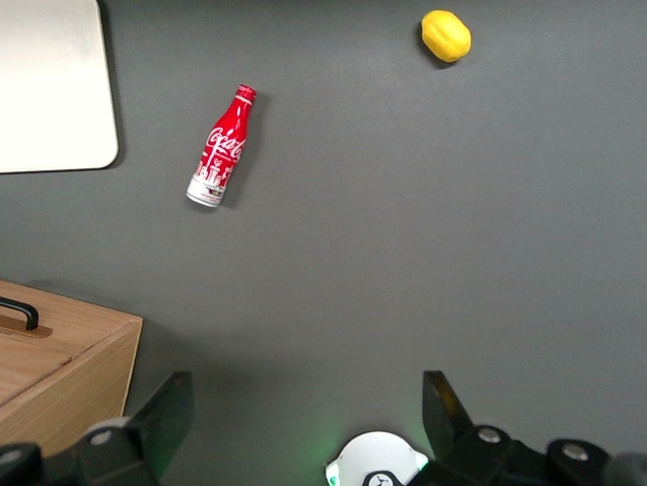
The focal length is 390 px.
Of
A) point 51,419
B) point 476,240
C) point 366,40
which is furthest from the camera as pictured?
point 476,240

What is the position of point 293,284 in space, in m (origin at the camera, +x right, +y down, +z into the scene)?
(-0.051, 0.071, 0.670)

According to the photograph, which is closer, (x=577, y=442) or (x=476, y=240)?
(x=577, y=442)

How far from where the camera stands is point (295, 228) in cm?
65.4

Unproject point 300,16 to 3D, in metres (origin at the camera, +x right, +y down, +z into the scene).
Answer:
(-0.035, -0.345, 0.593)

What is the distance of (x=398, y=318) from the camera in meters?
0.678

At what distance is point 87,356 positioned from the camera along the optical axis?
0.539 meters

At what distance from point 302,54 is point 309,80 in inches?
1.60

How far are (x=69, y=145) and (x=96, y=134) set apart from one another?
49 mm

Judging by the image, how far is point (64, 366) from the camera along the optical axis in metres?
0.501

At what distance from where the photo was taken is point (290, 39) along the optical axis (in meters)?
0.599

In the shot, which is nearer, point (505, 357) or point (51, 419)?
point (51, 419)

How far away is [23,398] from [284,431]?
42.2cm

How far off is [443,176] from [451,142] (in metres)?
0.053

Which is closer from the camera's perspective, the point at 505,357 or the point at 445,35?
the point at 445,35

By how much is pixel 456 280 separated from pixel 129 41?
0.653 metres

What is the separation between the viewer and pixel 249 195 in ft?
2.115

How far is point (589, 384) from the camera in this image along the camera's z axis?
698 millimetres

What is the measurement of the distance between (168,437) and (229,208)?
0.552 meters

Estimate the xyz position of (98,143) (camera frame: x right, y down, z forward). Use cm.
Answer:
(-36.3, -16.1, 63.2)

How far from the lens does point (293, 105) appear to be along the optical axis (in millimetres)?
615

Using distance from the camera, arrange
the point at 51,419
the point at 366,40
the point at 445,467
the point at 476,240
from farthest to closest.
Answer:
1. the point at 476,240
2. the point at 366,40
3. the point at 51,419
4. the point at 445,467

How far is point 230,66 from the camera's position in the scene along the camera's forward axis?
0.612 m
